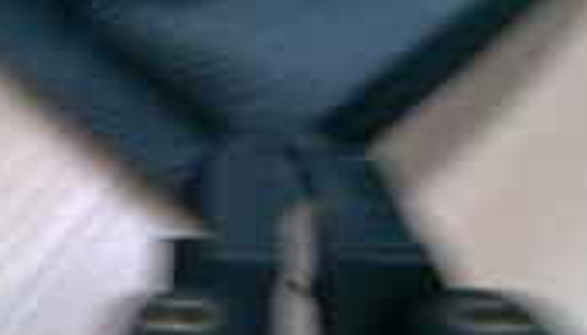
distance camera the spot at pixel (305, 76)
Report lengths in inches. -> It's roughly 5.9 inches from the lens.
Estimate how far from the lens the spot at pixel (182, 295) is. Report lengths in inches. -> Around 2.9 inches.
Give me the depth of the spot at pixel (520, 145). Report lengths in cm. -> It's roughly 17.1 centimetres from the lens.
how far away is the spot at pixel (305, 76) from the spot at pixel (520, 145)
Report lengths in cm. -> Around 5.4 centimetres, point to point.
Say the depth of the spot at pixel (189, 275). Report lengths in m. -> Approximately 0.078 metres.
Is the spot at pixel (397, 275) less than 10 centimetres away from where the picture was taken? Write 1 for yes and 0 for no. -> 1
